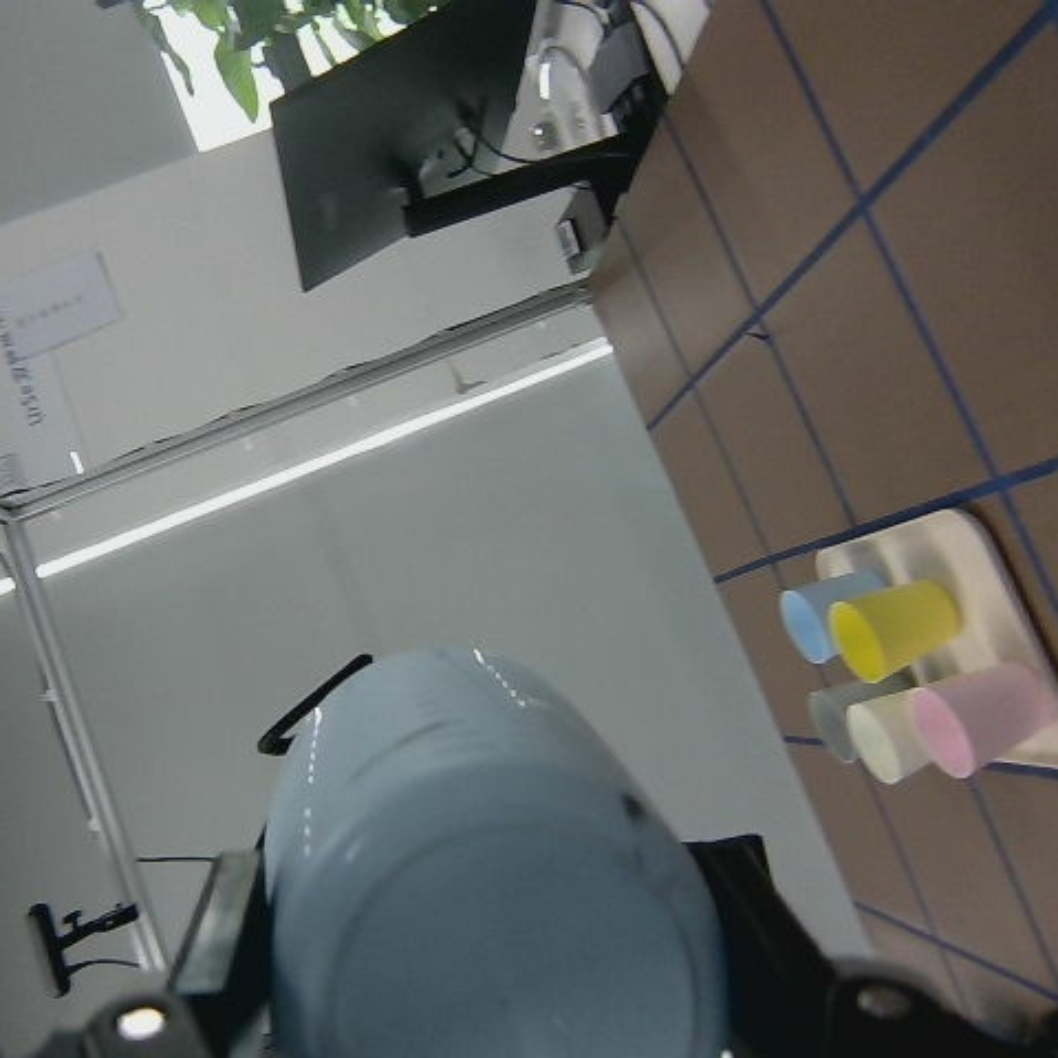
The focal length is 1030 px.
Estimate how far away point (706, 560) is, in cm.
145.7
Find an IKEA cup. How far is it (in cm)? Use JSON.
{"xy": [887, 629], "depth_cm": 87.2}
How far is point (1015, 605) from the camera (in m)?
0.791
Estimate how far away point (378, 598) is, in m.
2.647
